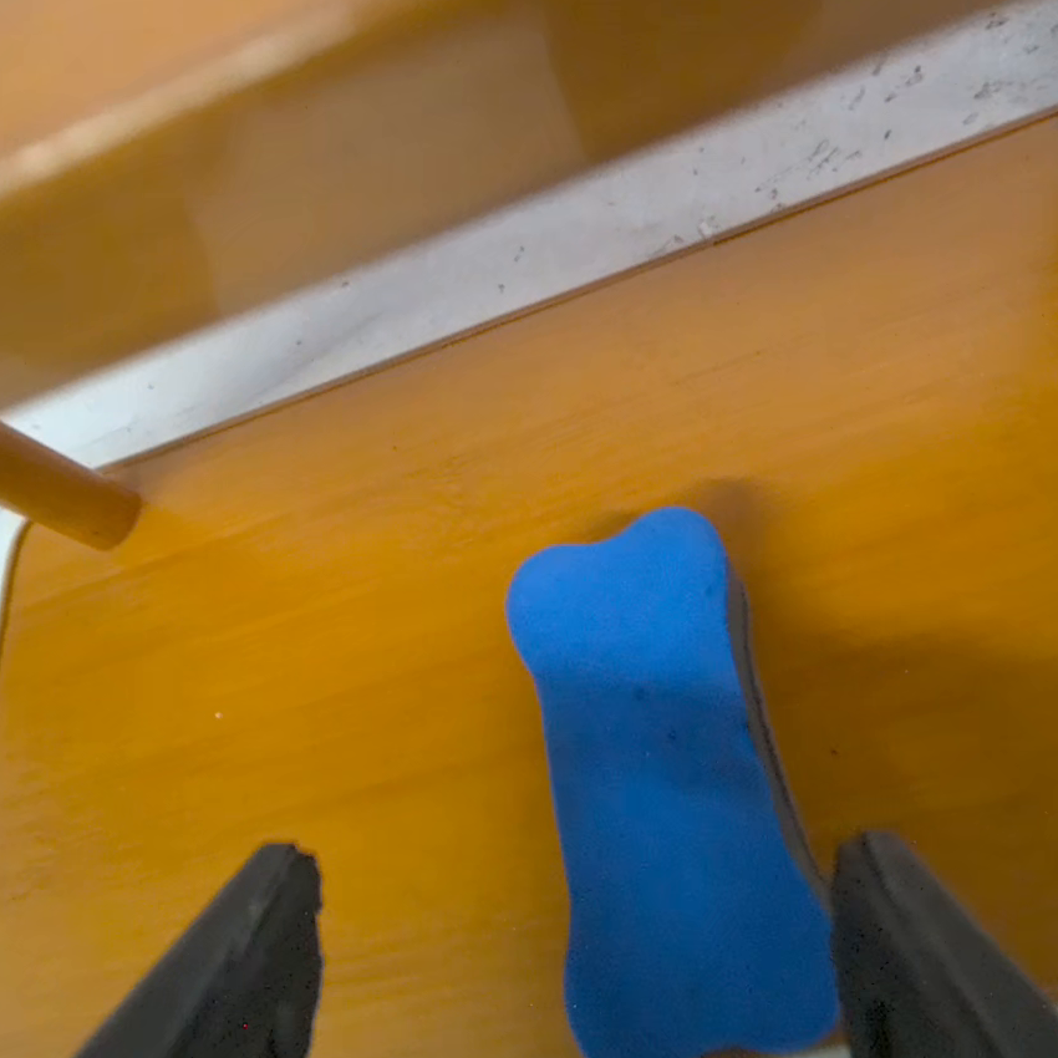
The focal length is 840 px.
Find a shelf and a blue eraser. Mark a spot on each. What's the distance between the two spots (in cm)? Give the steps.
Shelf: pixel (371, 687), depth: about 16.6 cm
Blue eraser: pixel (660, 772), depth: about 12.0 cm
Offset across the image: about 5.2 cm
Depth offset = 16.6 - 12.0 = 4.6 cm
Total distance = sqrt(offset across the image^2 + depth offset^2) = sqrt(5.2^2 + 4.6^2) = 6.9 cm
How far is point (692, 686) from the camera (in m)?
0.124
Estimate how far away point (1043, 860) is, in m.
0.121
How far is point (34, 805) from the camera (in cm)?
17.8
